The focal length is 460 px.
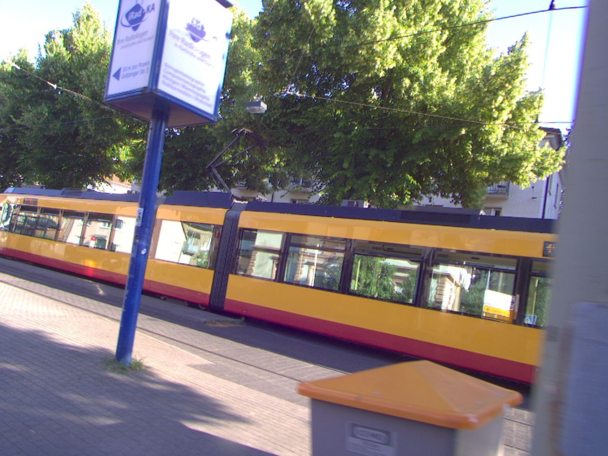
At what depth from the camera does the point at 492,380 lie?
9.94 metres

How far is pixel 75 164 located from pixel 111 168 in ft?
7.39

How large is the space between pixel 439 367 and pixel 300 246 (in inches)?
166

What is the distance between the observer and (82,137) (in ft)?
82.0

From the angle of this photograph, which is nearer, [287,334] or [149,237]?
[149,237]

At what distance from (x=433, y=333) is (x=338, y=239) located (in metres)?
2.94

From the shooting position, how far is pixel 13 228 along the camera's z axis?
64.2ft

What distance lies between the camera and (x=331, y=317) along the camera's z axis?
1070cm

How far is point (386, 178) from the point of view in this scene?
17.3 m

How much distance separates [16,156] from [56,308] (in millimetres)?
27722

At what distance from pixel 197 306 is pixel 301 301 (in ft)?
12.9

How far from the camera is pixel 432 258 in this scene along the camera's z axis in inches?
388

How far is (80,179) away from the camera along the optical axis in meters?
27.4

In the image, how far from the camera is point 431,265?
9.76 meters

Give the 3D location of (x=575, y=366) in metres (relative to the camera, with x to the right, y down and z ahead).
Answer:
(4.77, 2.35, 8.34)

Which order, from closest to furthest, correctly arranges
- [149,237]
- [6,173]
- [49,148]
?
[149,237], [49,148], [6,173]

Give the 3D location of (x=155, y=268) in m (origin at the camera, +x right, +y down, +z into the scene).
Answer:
(-4.66, 1.22, 13.89)

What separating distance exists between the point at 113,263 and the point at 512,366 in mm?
12228

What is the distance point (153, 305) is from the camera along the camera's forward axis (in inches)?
478

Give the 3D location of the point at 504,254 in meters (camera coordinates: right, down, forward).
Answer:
(3.89, 0.51, 9.25)

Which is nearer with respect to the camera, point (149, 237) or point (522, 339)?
point (149, 237)

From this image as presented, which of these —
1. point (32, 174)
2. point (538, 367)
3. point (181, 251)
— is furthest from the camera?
point (32, 174)
